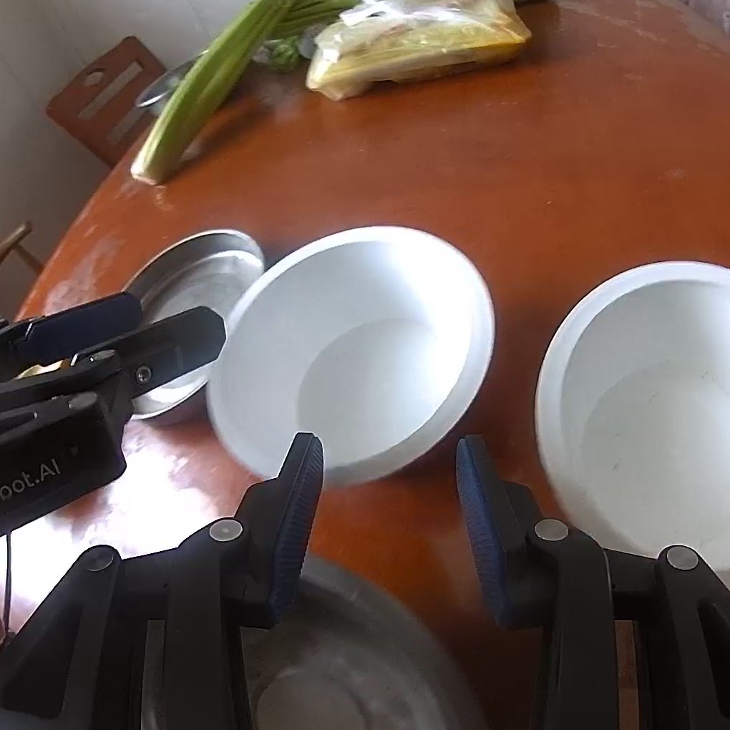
The physical width of the white bowl comes out to 11 centimeters.
Checking the white bowl against the larger steel dish, the farther from the camera turns out to be the white bowl.
The z-distance from the camera to the round steel plate is 29 centimeters.
